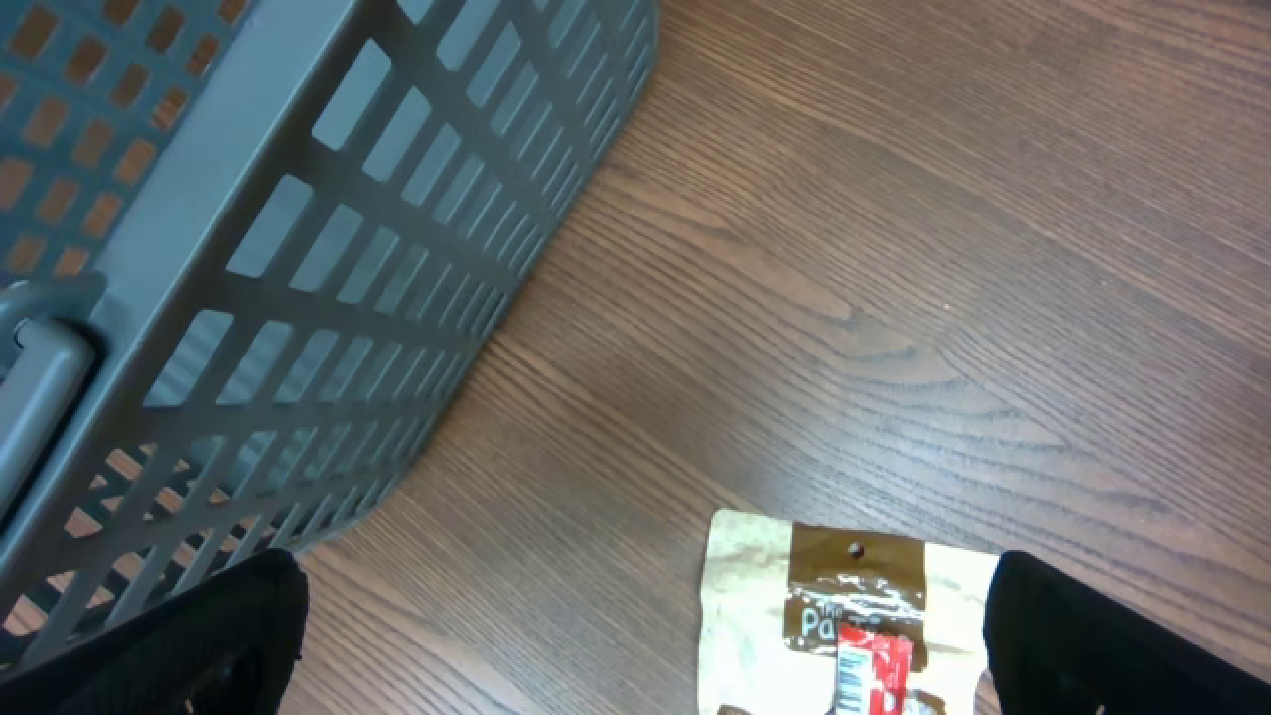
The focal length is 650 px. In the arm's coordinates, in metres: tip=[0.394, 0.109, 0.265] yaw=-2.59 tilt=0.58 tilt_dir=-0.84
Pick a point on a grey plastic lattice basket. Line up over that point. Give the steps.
Grey plastic lattice basket: at (298, 167)
Going straight down, the gripper lands at: (689, 472)
Offset right in the picture ≈ -0.080 m
Offset up in the picture ≈ 0.081 m
Picture right, in the arm's axes = (cos(yaw), sin(yaw)) = (cos(-2.59), sin(-2.59)) = (-0.852, -0.524)
Picture up, in the arm's axes = (-sin(yaw), cos(yaw)) = (0.524, -0.852)
Move = offset right × picture right + offset up × picture up = -0.080 × (-0.852, -0.524) + 0.081 × (0.524, -0.852) = (0.111, -0.027) m
New position = tip + move = (0.394, 0.109) + (0.111, -0.027) = (0.505, 0.082) m
Length of the move = √(0.111² + (-0.027)²) = 0.114 m
Lined up before the move (within 0.02 m)? 0.114 ≥ 0.02, so no
